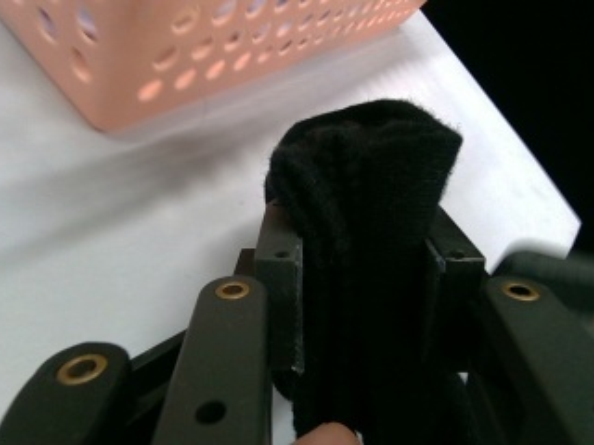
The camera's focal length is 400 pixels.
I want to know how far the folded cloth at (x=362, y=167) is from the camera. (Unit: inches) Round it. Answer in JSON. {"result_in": 3}
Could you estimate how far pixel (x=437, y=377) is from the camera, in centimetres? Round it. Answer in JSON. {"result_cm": 8}
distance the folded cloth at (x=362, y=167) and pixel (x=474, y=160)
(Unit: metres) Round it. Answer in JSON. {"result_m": 0.24}
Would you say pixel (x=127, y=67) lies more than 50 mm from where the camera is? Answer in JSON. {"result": true}
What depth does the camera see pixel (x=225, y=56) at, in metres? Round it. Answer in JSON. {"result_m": 0.14}
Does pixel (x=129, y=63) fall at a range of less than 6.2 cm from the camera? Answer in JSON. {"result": false}
